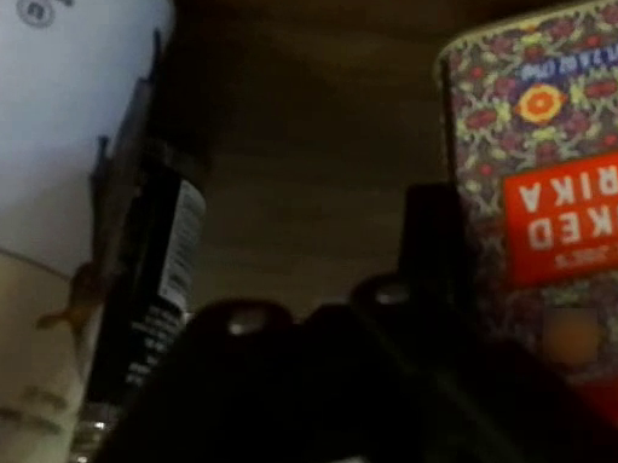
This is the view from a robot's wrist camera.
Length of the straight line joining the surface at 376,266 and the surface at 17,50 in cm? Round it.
19 cm
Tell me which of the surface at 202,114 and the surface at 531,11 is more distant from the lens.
The surface at 202,114
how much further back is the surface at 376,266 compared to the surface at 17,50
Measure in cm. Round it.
18 cm
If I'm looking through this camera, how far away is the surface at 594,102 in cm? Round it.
14 cm
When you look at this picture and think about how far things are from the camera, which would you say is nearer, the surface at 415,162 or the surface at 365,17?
The surface at 365,17
